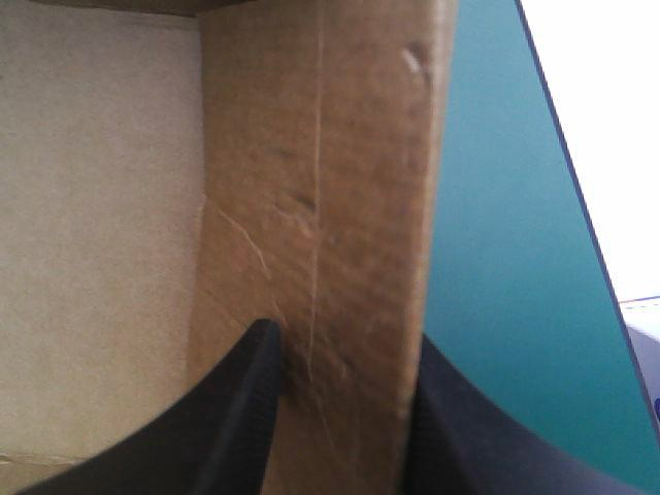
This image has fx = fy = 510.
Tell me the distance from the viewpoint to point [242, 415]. 3.1 inches
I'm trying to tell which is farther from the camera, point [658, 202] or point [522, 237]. Point [658, 202]
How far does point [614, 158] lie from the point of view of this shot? 10.9 inches
